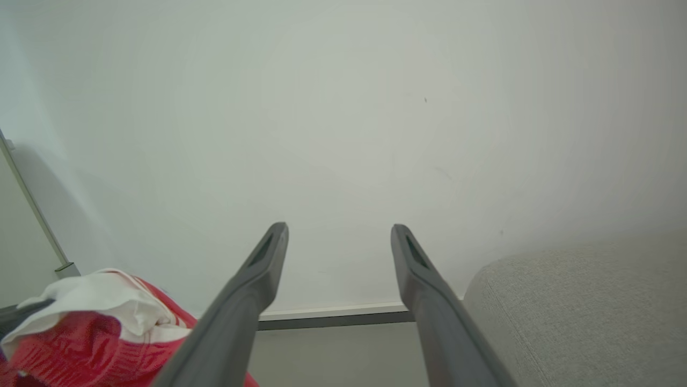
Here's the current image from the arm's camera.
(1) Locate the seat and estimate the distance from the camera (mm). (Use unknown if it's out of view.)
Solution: x=579, y=301, 289 mm
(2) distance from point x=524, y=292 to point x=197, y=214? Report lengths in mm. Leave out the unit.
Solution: 773
